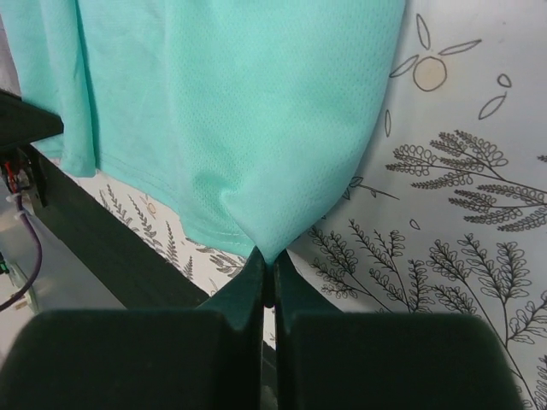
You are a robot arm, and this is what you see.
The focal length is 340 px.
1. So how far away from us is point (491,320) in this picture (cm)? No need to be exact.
Estimated at 11cm.
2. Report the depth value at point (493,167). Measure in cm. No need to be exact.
Roughly 9cm.
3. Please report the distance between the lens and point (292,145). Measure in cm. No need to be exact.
Roughly 12cm.
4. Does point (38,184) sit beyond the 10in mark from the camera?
Yes
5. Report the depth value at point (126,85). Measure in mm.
Estimated at 188mm.
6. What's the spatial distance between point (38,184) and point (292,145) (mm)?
roughly 355mm
